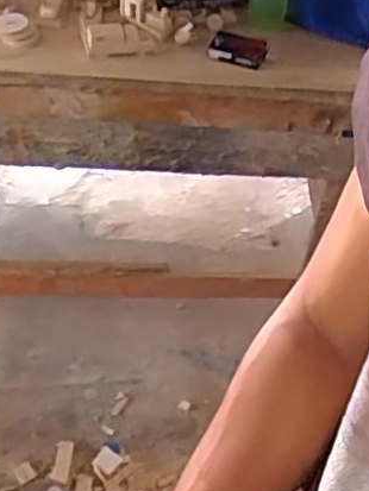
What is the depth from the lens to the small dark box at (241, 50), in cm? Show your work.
Opposite edges: (209, 43), (267, 56)
Real size across the line of sight: about 9.9 cm
Size in pixels = sqrt((267 - 209)^2 + (56 - 43)^2) = 59 px
Focal length: about 720 px
Distance from the camera = focal length * real size / size in pixels = 720 * 9.9 / 59 = 120.8 cm
